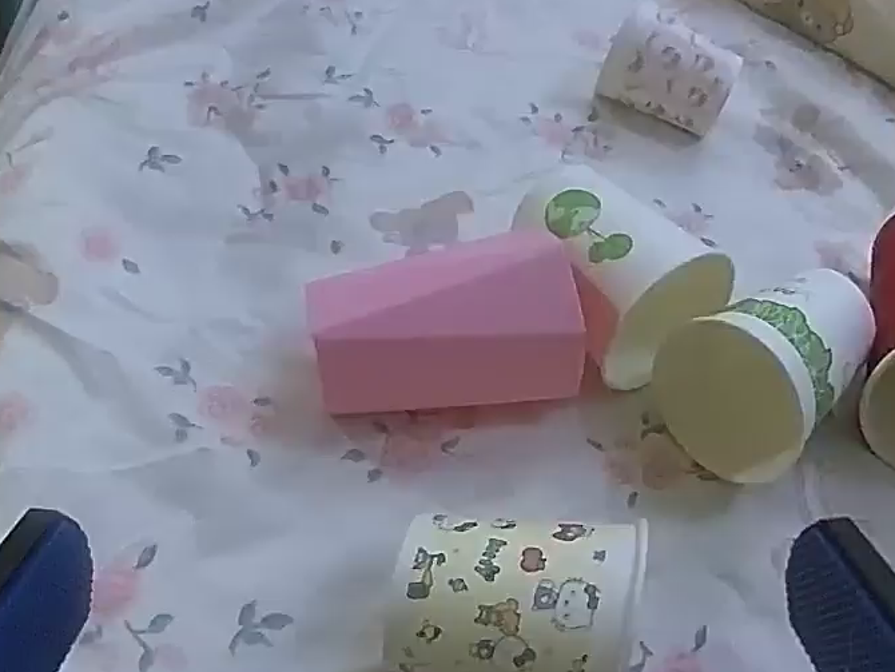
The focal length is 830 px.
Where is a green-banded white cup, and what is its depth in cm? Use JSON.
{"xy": [759, 370], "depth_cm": 28.0}
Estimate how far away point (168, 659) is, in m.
0.24
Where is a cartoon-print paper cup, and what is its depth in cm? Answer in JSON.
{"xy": [518, 623], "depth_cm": 21.4}
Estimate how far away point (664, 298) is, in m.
0.30
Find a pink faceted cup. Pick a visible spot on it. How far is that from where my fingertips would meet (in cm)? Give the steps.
Where the fingertips would meet: at (435, 500), depth ≈ 13.1 cm
Pink faceted cup: at (445, 346), depth ≈ 29.2 cm
Forward = object depth − fingertip depth = 29.2 − 13.1 = 16.1 cm
Right of the fingertips ≈ 0.3 cm
Down from the fingertips ≈ -1.3 cm
Distance = √(forward² + right² + down²) = √(16.1² + 0.3² + (-1.3)²) = 16.2 cm
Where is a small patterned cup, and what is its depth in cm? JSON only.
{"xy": [665, 67], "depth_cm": 44.0}
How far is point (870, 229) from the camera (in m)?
0.43
